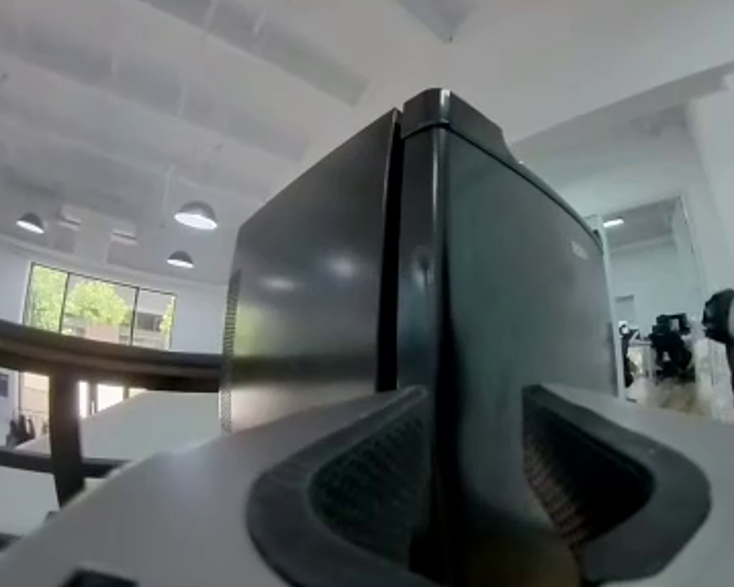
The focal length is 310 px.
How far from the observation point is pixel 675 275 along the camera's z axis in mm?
4010

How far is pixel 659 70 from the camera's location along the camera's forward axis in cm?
77.4

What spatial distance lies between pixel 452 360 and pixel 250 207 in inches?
251.23

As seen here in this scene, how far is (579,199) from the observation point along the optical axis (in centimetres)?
294.7

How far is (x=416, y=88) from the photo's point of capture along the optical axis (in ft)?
7.977

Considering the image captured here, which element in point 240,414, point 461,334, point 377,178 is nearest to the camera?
point 461,334

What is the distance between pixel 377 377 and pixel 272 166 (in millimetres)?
5293

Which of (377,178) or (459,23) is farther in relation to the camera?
(459,23)

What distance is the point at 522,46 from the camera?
1.481m

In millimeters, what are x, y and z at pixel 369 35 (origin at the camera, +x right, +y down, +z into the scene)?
(-163, -2458, 2478)

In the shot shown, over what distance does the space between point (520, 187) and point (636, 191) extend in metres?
3.625

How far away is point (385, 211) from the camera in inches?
7.21

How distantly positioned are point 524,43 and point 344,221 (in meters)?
2.270

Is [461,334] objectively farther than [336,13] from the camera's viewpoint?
No

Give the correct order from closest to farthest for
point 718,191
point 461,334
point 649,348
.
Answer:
1. point 461,334
2. point 718,191
3. point 649,348

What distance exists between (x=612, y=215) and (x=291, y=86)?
4.076m

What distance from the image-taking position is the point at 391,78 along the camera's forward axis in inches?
112.32

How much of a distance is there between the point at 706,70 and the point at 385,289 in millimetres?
1779

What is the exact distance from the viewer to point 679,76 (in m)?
0.696

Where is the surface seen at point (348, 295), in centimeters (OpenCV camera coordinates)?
(-1.2, 0.1, 20.4)

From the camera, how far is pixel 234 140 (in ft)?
13.605

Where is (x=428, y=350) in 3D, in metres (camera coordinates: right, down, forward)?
(0.028, 0.028, 0.146)
